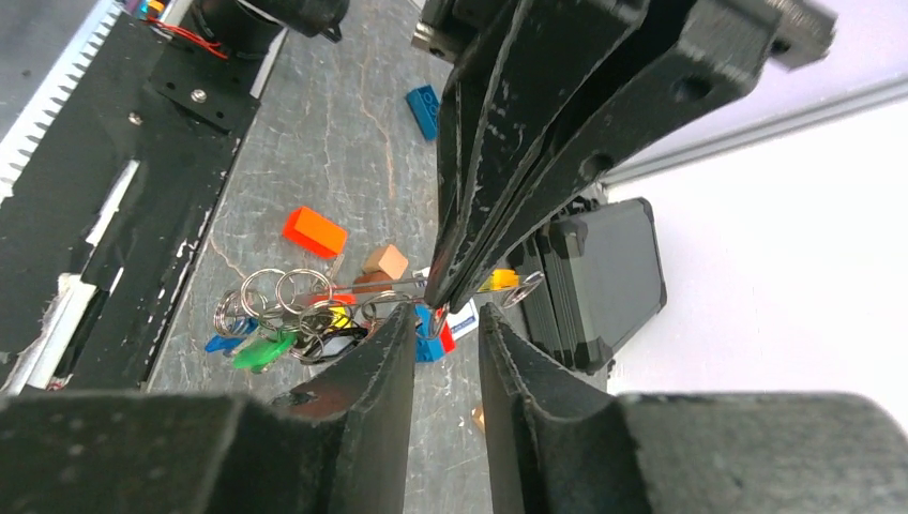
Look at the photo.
the orange block at pixel column 311, row 229 lateral offset from the jaws (centimeters; count right as positive)	-12.6
the orange block at pixel column 311, row 229 along-axis offset from the jaw tips (centimeters)	20.3
